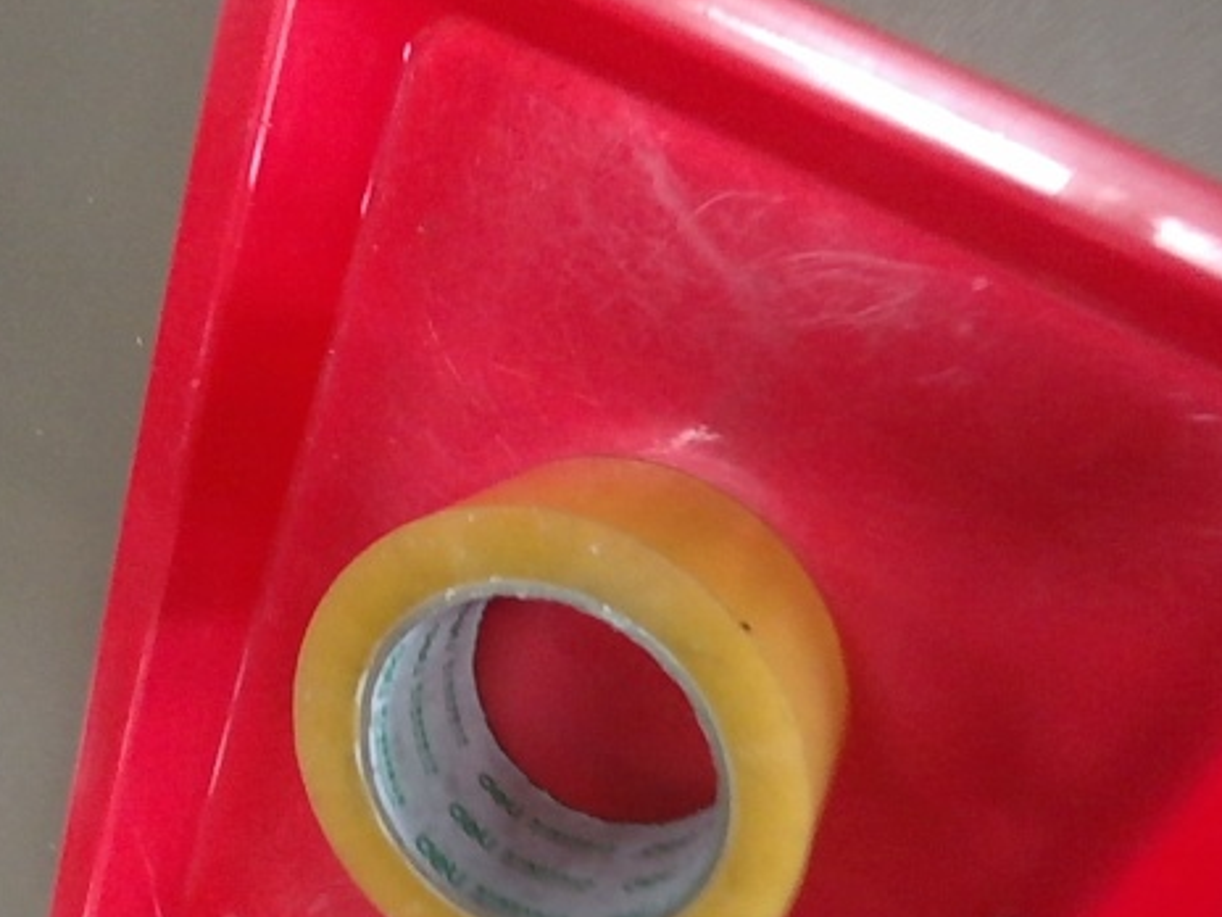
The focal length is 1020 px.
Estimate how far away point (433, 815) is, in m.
0.233
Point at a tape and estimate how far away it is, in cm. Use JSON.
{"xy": [564, 907], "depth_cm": 22.9}
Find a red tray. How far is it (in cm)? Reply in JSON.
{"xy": [1120, 459], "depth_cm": 19.6}
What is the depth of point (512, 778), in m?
0.260
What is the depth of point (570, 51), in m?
0.197
